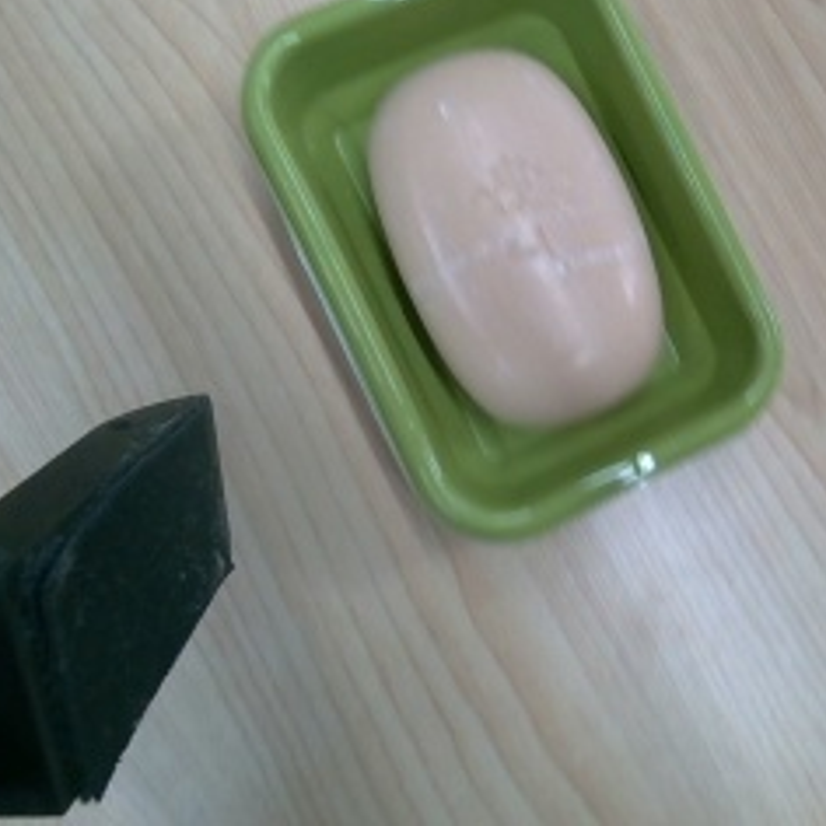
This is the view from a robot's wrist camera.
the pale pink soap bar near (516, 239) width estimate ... 5.5 cm.
